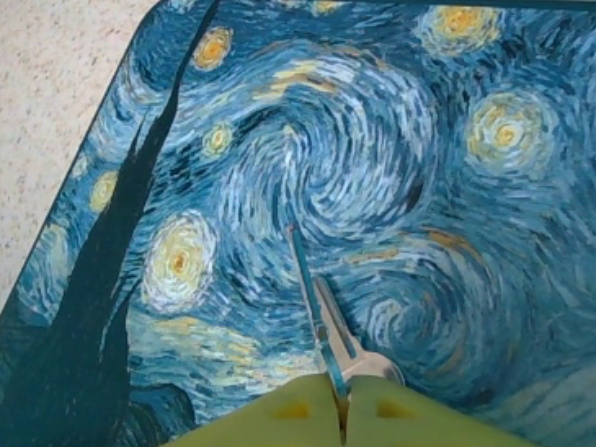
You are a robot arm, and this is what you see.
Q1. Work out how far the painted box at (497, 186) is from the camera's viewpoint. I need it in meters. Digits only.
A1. 0.098

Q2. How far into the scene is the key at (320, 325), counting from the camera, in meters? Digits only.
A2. 0.109

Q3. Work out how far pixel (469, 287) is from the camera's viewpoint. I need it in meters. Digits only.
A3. 0.097

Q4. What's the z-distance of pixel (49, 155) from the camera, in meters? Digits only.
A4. 0.351

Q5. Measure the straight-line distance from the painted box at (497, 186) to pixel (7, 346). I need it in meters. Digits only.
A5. 0.128

